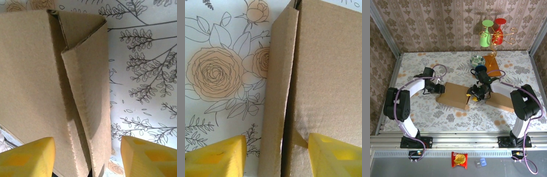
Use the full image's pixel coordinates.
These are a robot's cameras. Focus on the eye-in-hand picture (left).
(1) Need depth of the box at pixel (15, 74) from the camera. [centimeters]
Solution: 9.6 cm, roughly.
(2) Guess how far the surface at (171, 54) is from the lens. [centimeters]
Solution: Close to 7.8 cm.
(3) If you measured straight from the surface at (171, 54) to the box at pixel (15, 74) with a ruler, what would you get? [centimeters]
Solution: About 9.7 cm.
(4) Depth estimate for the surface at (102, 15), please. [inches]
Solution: 3.4 in from the camera.
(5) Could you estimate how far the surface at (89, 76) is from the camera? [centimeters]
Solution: 7.7 cm.
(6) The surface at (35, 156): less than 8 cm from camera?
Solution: Yes.
